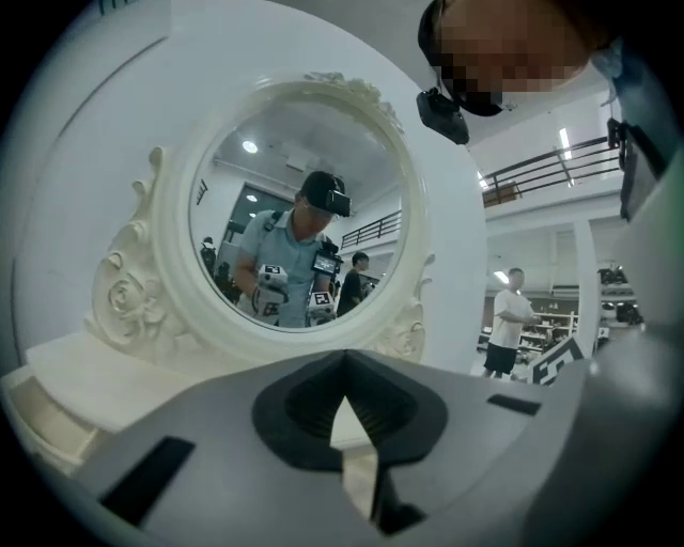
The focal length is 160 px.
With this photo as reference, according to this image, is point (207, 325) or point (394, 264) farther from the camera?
point (394, 264)

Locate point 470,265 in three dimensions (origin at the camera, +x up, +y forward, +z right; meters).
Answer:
(0.027, 0.539, 0.510)

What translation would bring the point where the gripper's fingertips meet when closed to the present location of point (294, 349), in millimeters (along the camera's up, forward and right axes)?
(-57, 102, -75)

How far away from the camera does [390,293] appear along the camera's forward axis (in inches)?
11.83

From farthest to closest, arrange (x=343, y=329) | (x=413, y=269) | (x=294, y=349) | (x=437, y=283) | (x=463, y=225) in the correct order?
(x=463, y=225) > (x=437, y=283) > (x=413, y=269) > (x=343, y=329) > (x=294, y=349)

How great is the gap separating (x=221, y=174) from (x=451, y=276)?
61.9 cm

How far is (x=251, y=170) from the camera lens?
0.767 ft

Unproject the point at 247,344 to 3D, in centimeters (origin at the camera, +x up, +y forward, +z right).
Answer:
(-9.5, 18.4, -12.3)

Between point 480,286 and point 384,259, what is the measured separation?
1.987ft

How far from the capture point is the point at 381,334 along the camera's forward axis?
0.289m

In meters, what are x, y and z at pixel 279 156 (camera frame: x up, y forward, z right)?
(0.220, 0.257, -0.118)

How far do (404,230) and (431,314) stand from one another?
233 millimetres

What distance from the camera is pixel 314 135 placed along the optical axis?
0.936ft

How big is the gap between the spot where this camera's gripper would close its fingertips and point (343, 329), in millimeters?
151

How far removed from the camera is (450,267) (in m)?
0.446

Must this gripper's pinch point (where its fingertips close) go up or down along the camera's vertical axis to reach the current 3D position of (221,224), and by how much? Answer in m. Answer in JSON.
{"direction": "up", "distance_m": 0.127}

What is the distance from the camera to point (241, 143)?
0.714 ft

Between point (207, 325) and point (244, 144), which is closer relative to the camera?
point (207, 325)

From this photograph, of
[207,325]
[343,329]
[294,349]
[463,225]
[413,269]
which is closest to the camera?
[207,325]

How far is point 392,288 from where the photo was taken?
306mm

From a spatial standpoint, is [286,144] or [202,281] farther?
[286,144]

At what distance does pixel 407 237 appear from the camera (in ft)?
1.155

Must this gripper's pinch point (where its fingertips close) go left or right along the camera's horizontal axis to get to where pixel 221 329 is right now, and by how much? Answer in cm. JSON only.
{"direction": "left", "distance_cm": 15.9}

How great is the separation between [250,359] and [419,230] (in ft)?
1.331

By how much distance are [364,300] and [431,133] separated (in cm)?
68.9

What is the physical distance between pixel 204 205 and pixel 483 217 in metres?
1.111

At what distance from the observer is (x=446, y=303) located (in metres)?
0.431
